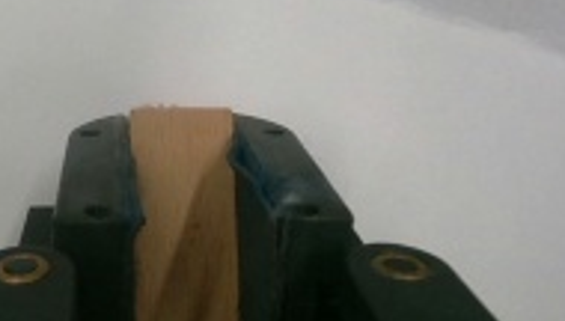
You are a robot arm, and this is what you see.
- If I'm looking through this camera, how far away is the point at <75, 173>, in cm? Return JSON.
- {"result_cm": 8.7}
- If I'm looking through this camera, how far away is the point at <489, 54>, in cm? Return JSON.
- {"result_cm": 13.4}
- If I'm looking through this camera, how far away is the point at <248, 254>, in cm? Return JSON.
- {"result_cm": 9.5}
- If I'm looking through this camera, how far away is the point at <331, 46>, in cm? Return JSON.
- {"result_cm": 12.7}
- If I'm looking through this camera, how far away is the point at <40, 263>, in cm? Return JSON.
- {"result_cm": 7.3}
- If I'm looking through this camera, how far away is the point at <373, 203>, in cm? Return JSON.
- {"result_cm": 12.1}
